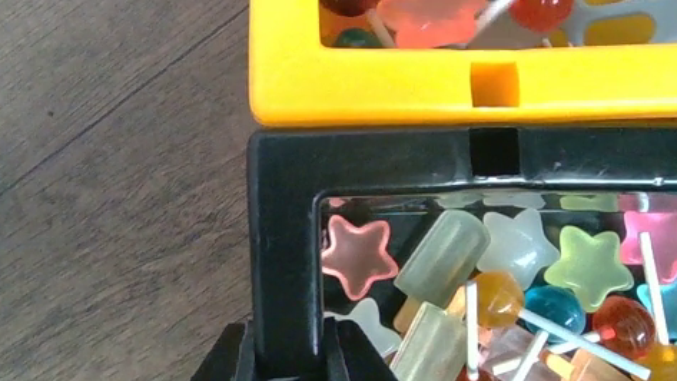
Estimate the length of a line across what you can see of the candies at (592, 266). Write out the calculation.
True span ≈ 1.7 cm
Edge pixels: (560, 241), (623, 289)
Apparent span = √((623 - 560)² + (289 - 241)²) = 79 px
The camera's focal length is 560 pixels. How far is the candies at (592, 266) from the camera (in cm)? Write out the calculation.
Depth = focal length × true span / apparent span = 560 × 1.7 / 79 = 12.1 cm
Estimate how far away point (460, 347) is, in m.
0.124
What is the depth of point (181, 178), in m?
0.158
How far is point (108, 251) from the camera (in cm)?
15.6
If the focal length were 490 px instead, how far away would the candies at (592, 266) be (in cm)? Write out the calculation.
Depth = focal length × true span / apparent span = 490 × 1.7 / 79 = 10.5 cm
